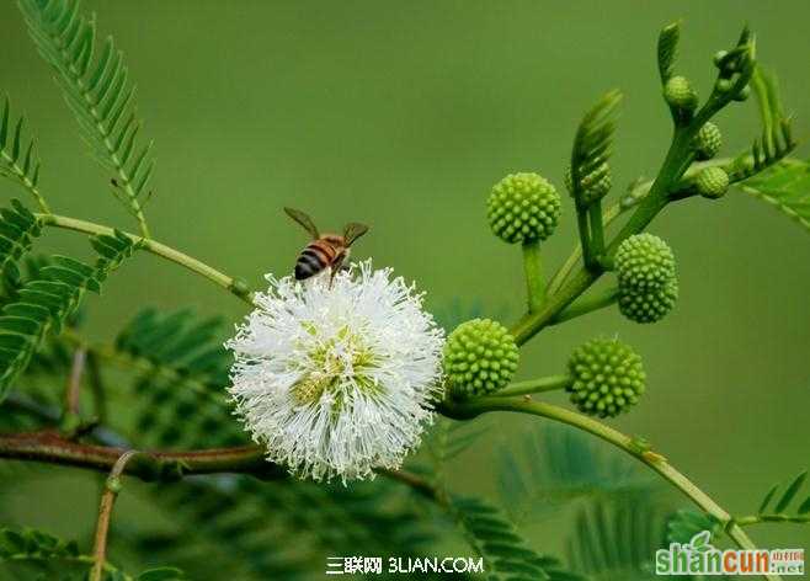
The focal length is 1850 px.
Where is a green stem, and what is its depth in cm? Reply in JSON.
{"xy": [613, 440], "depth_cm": 19.0}
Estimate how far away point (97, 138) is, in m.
0.207
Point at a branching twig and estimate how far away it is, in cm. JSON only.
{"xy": [154, 249], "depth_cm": 19.7}
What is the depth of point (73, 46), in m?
0.205
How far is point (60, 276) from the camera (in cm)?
19.1
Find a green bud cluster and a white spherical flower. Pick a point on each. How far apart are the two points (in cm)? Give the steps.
Green bud cluster: at (645, 278), depth ≈ 18.9 cm
White spherical flower: at (337, 373), depth ≈ 20.2 cm
Gap in the image plane ≈ 3.4 cm
Depth gap = 20.2 - 18.9 = 1.3 cm
Total distance = √(gap in the image plane² + depth gap²) = √(3.4² + 1.3²) = 3.6 cm
